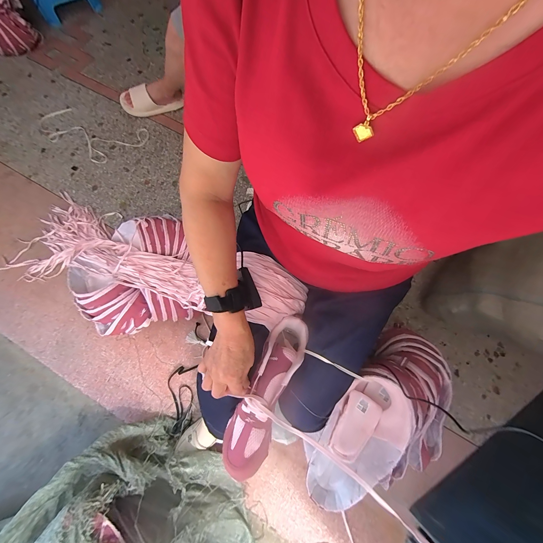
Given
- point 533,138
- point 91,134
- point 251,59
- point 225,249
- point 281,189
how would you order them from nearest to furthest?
point 533,138 < point 251,59 < point 281,189 < point 225,249 < point 91,134

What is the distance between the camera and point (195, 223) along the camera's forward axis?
31.2 centimetres

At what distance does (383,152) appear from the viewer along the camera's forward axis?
180 mm

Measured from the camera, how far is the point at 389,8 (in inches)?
5.43

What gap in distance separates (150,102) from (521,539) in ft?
6.171

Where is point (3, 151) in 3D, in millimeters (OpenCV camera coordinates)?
(-1324, -596, 1227)

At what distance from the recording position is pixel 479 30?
131mm

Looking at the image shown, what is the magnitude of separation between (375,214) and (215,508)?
868mm

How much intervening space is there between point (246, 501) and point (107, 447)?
43.1 centimetres

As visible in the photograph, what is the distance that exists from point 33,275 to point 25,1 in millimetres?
1877

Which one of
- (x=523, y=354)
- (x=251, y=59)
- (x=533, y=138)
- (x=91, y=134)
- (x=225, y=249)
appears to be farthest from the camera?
(x=91, y=134)

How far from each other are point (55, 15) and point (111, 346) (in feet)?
7.354

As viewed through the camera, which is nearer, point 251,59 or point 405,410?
point 251,59

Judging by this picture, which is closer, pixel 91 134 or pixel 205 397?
pixel 205 397

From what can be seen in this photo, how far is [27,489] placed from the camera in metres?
0.834

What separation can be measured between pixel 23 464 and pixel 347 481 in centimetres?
109.1

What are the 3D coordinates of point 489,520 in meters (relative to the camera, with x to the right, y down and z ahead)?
(0.497, 0.567, 0.566)

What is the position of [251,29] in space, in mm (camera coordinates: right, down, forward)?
(-13, -163, 167)

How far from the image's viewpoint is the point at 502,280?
691mm

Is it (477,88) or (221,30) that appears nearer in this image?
(477,88)

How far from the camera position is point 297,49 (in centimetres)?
16.2

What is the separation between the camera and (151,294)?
76.6cm

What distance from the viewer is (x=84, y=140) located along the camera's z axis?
46.75 inches
